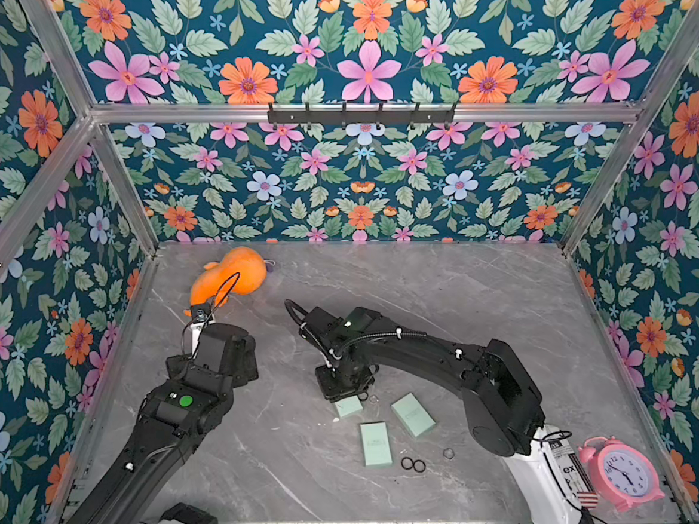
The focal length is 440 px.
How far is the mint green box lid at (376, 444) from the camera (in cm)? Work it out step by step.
Actual size: about 8.3 cm
Opposite edges: (372, 422), (379, 466)
Size in the image = sqrt((379 - 372)^2 + (466 - 422)^2) = 45 px
Distance = focal length * actual size / size in the image = 440 * 8.3 / 45 = 81.2 cm
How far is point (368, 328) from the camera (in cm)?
67.5
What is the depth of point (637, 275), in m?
1.003
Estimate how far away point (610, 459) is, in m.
0.837
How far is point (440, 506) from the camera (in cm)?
81.2
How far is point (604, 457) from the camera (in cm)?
83.6
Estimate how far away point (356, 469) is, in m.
0.855
